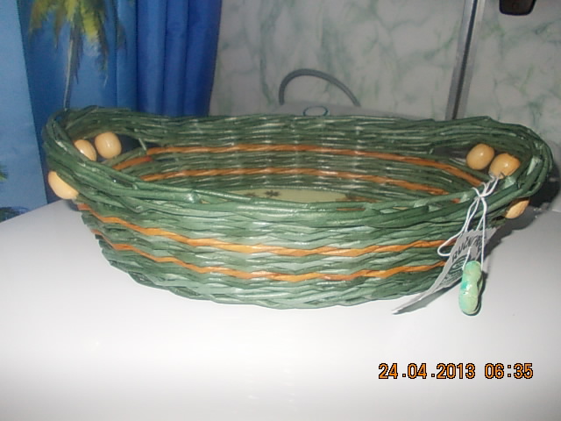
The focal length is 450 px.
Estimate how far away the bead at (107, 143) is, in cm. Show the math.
Endpoints: (94, 145), (121, 145)
Real span ≈ 2.1 cm
Span in pixels = 121 − 94 = 27 px
Distance = focal length × real span ÷ span in pixels = 450 × 2.1 ÷ 27 = 35.0 cm
